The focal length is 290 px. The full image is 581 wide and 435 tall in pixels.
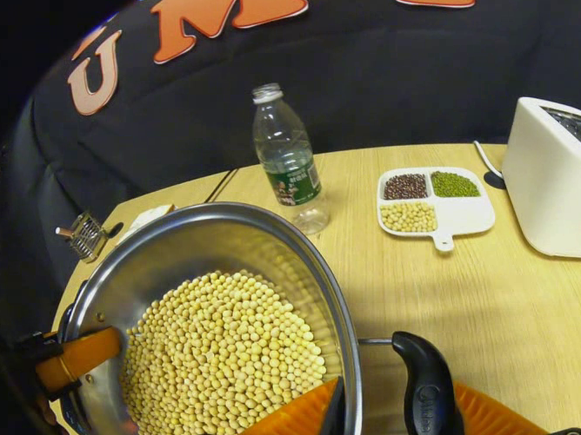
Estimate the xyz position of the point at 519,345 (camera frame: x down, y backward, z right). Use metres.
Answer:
(0.150, -0.188, 0.232)

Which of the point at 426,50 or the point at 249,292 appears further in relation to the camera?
the point at 426,50

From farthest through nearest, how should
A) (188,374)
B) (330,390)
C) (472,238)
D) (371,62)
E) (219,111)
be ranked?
(219,111) → (371,62) → (472,238) → (188,374) → (330,390)

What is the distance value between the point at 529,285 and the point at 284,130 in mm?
367

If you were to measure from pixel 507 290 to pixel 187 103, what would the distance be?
79.4 centimetres

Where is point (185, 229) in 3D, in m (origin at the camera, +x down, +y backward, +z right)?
(0.008, -0.234, -0.093)

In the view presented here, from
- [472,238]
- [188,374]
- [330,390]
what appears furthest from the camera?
[472,238]

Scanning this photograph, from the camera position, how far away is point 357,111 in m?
0.556

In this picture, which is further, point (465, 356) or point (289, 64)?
point (289, 64)

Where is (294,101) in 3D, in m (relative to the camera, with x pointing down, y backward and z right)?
(-0.293, -0.579, -0.012)

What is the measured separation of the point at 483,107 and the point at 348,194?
14.42 inches

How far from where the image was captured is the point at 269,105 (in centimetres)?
31.2

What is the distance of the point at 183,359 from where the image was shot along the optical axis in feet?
0.659

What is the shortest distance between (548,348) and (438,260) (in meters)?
0.190

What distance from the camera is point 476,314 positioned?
23.7 centimetres

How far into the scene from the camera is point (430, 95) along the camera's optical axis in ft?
1.565

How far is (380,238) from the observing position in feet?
1.245

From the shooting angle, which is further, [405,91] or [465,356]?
[405,91]

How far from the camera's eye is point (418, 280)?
0.992ft

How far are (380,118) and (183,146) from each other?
523mm

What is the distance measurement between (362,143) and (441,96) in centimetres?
21.4

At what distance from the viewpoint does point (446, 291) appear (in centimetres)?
27.6

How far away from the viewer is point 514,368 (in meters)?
0.171
